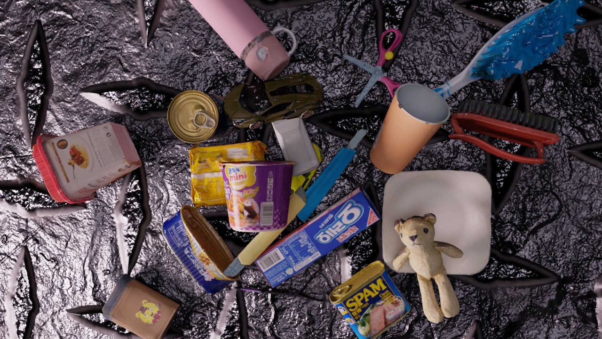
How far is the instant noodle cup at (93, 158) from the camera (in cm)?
70.4
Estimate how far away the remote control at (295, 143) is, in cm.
68.2
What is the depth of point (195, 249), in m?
0.682
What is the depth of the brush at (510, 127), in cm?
63.9
